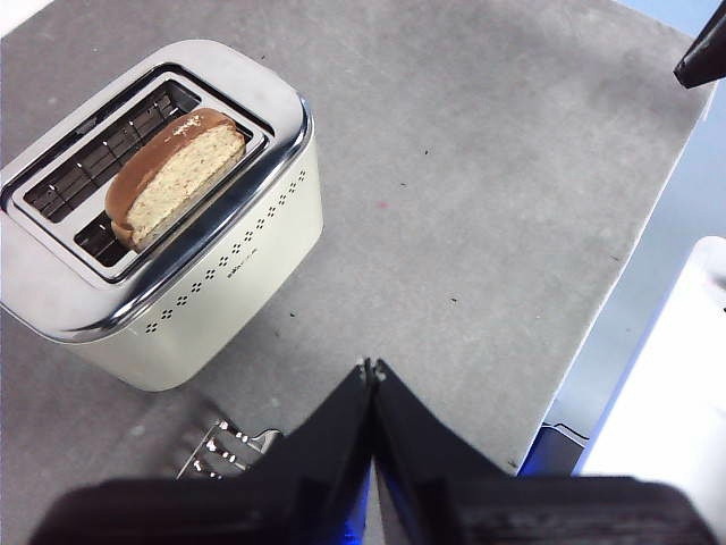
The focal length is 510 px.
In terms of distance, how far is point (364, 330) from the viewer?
1.687ft

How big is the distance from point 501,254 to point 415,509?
0.502m

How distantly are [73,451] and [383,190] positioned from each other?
15.61 inches

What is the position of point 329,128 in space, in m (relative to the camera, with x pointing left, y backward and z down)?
(0.051, -0.620, -0.174)

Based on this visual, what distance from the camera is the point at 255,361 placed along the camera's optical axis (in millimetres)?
498

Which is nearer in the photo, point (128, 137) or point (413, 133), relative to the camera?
point (128, 137)

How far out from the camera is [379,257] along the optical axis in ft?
1.801

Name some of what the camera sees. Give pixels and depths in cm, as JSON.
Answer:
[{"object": "slice", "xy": [175, 173], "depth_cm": 31.6}]

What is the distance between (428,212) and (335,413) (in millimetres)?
489

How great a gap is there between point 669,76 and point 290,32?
0.494m

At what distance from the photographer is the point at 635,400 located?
0.496 m

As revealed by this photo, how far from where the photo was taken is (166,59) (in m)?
0.419

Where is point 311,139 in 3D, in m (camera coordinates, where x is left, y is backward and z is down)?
(0.047, -0.403, -0.105)

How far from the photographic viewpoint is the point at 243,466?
18.02 inches

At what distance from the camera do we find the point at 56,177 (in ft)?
1.243

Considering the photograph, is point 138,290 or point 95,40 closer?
point 138,290

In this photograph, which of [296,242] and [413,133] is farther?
[413,133]

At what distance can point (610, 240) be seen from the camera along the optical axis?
563 millimetres
